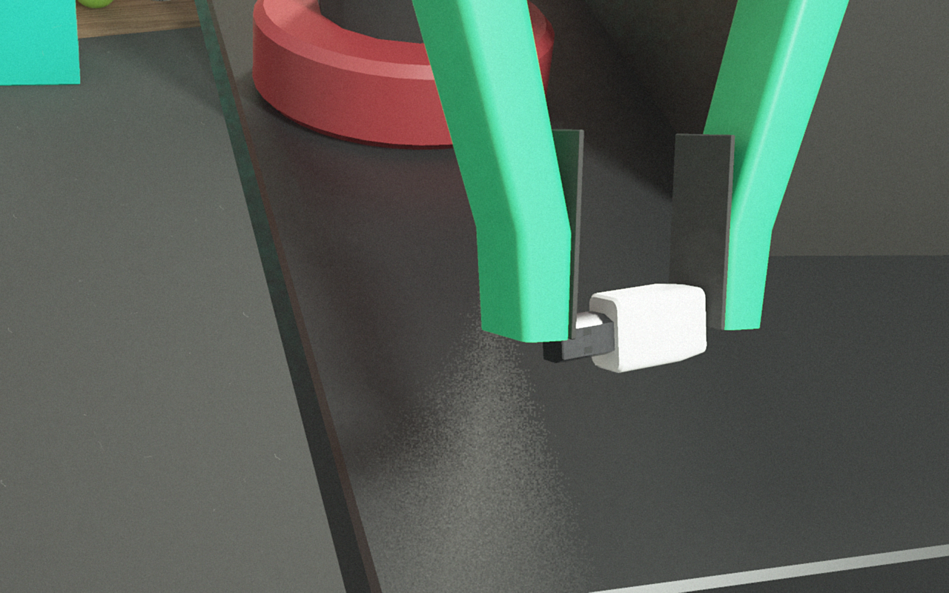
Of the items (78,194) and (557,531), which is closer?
(557,531)

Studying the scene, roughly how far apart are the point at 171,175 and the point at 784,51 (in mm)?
1731

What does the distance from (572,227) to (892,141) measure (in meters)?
0.242

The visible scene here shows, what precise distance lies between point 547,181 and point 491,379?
15.4 centimetres

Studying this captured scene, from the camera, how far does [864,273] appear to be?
1.476ft

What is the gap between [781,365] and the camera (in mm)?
396

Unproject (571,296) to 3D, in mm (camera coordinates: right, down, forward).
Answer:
(18, 0, 235)

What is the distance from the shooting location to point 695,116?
514 millimetres

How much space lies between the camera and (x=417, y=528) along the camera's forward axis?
0.318 metres

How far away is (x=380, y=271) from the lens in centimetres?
41.9

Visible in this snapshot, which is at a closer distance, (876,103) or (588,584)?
(588,584)

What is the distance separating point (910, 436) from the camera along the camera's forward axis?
37.1cm

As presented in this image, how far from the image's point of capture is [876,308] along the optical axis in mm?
430

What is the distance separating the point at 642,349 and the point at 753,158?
43 mm

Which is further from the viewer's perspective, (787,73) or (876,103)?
(876,103)

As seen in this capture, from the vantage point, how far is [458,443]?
1.142 feet

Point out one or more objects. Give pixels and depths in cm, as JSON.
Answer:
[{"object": "plug", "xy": [637, 328], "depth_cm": 24.6}]

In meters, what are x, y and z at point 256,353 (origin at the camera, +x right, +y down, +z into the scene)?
(-0.262, 0.068, 1.543)
